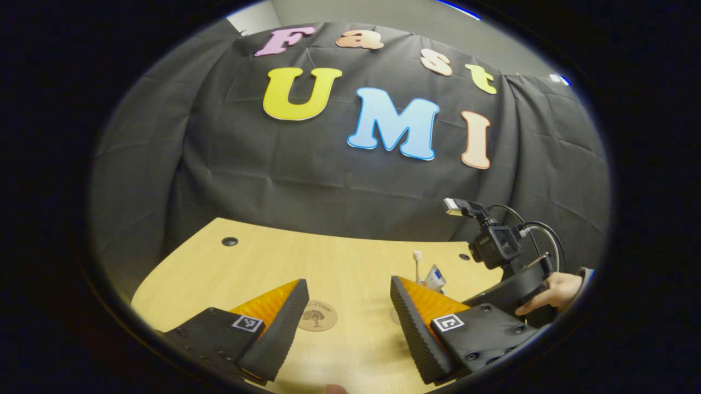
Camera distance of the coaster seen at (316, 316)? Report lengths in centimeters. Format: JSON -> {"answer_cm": 28.5}
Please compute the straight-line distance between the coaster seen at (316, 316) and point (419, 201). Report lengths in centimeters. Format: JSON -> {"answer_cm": 67.4}
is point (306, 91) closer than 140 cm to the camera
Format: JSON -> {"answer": true}
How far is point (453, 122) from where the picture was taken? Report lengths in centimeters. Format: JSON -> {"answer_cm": 71.1}
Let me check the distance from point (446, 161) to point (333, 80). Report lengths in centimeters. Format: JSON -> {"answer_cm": 71.1}
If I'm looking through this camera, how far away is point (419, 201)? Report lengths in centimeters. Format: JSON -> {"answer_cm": 76.4}
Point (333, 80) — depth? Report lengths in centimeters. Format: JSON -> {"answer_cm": 65.7}
